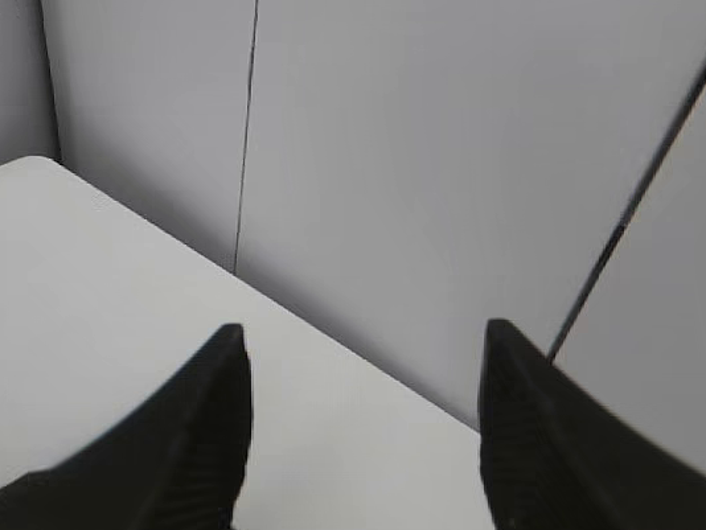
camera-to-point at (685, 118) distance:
421 mm
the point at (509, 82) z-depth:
486 mm
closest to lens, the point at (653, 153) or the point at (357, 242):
the point at (653, 153)
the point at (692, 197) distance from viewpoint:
442 mm
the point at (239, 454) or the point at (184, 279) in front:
the point at (239, 454)
